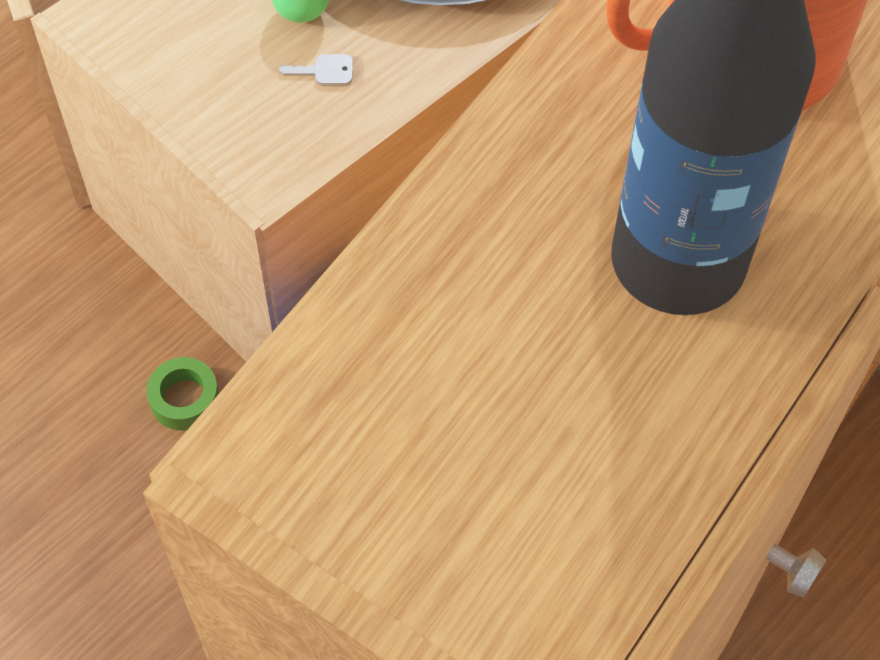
how far the key at pixel (325, 70) from point (181, 378)
Round it. Don't use digits.

eleven inches

What's the difference between how far the key at pixel (325, 70) is and how far point (758, 558) is from the camera? Round it. Don't use digits.

ten inches

Of point (741, 477) and point (190, 416), which is a longer way from the camera?

point (190, 416)

Estimate the camera's range to point (596, 332). Round it. Don't use digits.

twenty-six inches

does point (23, 67) sit closer to the lens than point (270, 323) does
Yes or no?

no

Estimate depth: point (181, 378). Round it. Don't use digits.

forty-six inches

